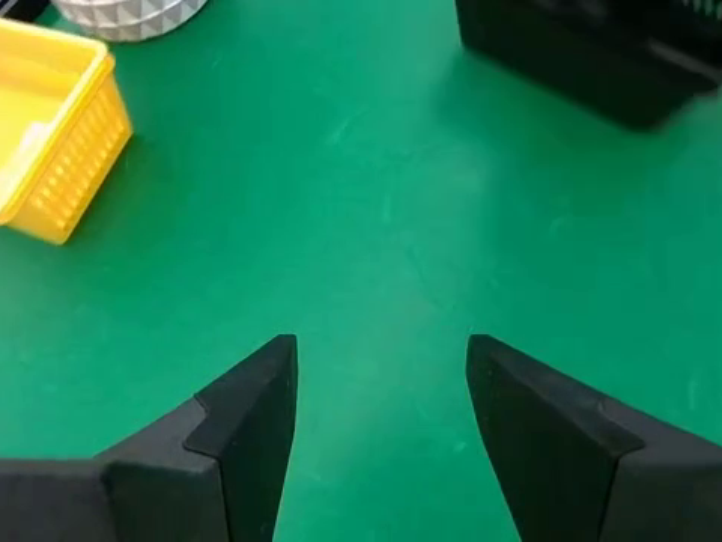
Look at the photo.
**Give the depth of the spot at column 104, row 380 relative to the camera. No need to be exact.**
26 centimetres

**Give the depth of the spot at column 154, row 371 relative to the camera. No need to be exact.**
26 centimetres

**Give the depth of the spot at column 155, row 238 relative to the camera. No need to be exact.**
29 centimetres

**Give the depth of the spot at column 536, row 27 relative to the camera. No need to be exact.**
27 centimetres

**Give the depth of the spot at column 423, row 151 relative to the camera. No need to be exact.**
30 centimetres

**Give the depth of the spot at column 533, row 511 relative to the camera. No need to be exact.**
8 centimetres

